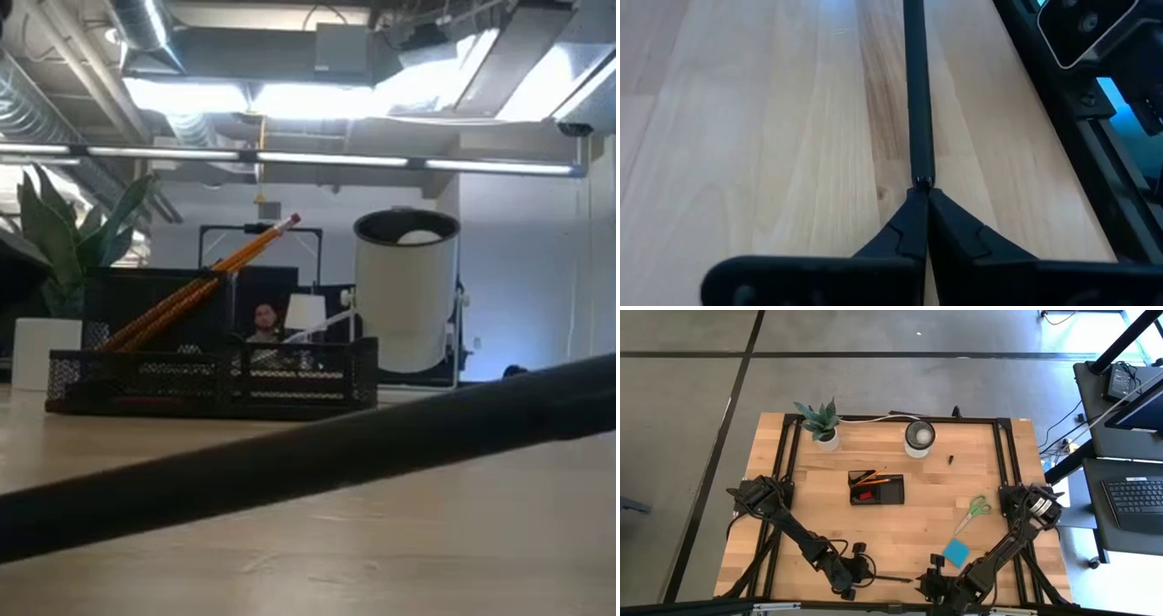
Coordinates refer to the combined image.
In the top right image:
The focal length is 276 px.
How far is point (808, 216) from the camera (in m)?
0.11
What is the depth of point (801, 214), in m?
0.11
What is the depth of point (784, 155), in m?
0.12
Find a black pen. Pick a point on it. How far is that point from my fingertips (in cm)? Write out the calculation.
Where the fingertips would meet: pixel (919, 203), depth ≈ 11.0 cm
Black pen: pixel (914, 85), depth ≈ 13.6 cm
Forward = object depth - fingertip depth = 13.6 - 11.0 = 2.6 cm
Right of the fingertips ≈ 0.0 cm
Down from the fingertips ≈ -5.4 cm
Distance = √(forward² + right² + down²) = √(2.6² + 0.0² + (-5.4)²) = 6.0 cm
